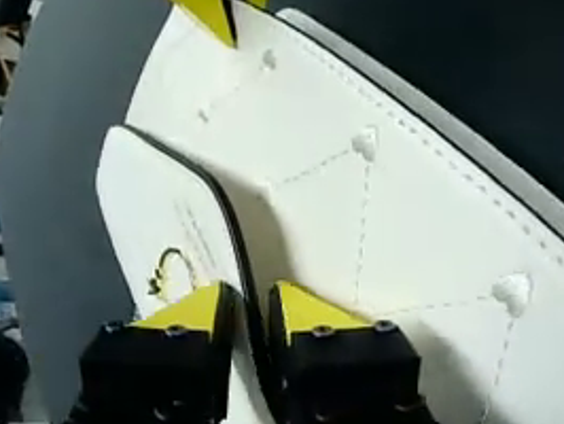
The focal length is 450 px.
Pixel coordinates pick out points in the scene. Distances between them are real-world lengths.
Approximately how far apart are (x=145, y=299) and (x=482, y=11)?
171 mm

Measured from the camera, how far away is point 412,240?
3.92 inches

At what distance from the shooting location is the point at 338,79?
11.8cm

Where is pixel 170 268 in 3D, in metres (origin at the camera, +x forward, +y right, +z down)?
(0.157, -0.039, 0.021)

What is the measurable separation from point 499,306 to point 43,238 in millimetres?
442

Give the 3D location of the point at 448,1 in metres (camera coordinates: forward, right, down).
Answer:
(0.149, 0.065, -0.077)

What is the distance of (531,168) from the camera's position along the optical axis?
0.421 ft

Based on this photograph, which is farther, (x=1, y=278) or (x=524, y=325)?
(x=1, y=278)

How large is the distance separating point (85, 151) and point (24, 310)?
0.232 meters

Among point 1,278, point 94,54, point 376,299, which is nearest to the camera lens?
point 376,299

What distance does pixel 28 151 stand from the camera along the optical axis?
19.40 inches

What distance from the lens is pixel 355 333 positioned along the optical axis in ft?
0.299

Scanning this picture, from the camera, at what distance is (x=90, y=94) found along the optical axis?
36.7cm

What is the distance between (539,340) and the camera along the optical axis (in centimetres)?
7.5

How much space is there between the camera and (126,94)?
1.043ft

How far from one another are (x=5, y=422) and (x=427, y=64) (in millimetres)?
1061

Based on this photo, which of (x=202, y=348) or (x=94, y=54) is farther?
(x=94, y=54)

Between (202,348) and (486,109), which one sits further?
(486,109)

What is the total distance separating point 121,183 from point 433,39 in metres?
0.145

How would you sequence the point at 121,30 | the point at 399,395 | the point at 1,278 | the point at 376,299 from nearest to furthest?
the point at 399,395 < the point at 376,299 < the point at 121,30 < the point at 1,278

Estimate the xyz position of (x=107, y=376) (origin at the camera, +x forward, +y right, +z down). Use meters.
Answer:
(0.076, -0.032, 0.032)

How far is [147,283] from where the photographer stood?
0.173 m

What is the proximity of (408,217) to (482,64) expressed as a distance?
3.05 inches
